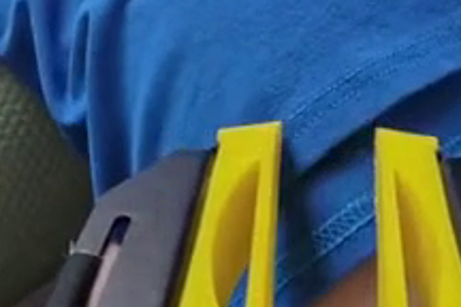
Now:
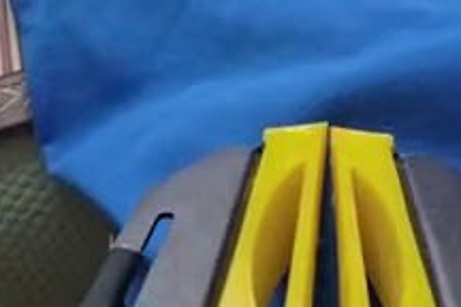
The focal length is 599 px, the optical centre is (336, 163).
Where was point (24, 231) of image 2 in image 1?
out of view
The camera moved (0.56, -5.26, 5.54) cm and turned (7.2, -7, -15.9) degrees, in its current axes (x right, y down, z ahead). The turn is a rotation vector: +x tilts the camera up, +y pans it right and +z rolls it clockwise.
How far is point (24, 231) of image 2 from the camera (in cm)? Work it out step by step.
Match in image 1: out of view, so can't triangulate
Estimated depth: about 30.7 cm
